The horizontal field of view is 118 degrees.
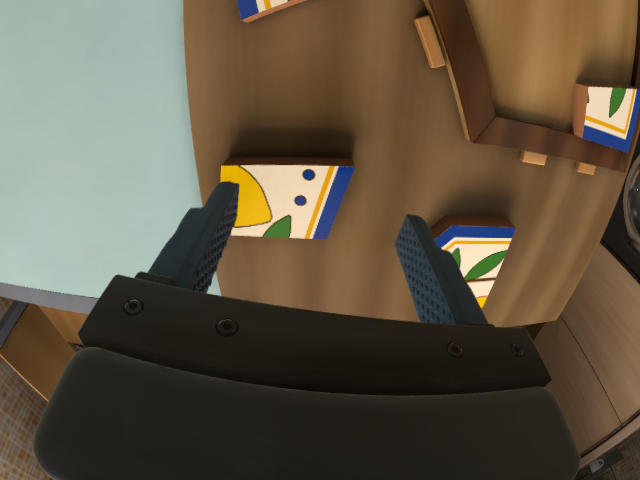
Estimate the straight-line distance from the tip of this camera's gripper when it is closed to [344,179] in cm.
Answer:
2.5

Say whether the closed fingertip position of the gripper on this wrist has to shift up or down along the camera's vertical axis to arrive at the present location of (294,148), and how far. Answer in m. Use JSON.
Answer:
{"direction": "up", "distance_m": 0.038}

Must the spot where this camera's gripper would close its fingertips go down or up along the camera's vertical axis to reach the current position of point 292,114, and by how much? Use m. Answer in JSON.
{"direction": "up", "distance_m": 0.054}

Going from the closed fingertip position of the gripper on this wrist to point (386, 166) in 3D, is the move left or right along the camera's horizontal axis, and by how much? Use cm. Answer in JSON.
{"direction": "right", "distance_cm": 3.7}

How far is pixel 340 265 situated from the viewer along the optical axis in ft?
0.692

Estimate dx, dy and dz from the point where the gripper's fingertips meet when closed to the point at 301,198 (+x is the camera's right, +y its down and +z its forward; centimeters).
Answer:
(-1.1, -1.0, 1.6)

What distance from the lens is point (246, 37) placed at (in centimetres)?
13.1

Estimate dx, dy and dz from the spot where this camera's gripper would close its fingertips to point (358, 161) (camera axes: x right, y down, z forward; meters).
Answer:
(0.021, -0.032, 0.018)

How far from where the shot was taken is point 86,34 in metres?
0.124

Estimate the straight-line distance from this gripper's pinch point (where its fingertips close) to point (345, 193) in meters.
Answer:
0.036

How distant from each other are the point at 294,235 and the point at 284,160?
0.145 ft

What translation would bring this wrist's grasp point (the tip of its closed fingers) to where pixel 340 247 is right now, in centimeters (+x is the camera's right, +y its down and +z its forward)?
(1.3, 1.7, 5.0)

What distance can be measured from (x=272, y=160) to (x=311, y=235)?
49mm

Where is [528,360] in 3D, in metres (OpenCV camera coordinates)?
(0.054, 0.031, 0.064)

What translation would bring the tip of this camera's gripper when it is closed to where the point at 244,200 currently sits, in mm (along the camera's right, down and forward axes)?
(-43, -10, 16)

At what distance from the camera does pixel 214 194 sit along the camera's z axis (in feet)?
0.418

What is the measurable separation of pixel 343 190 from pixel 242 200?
0.056 metres

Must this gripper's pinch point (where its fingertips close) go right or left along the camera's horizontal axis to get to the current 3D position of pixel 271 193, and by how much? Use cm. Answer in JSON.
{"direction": "left", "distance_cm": 2.7}

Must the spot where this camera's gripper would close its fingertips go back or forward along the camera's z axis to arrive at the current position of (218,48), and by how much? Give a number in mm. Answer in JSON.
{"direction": "back", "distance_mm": 19}

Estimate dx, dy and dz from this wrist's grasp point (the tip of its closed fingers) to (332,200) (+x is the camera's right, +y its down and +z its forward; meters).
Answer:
(0.006, -0.009, 0.017)
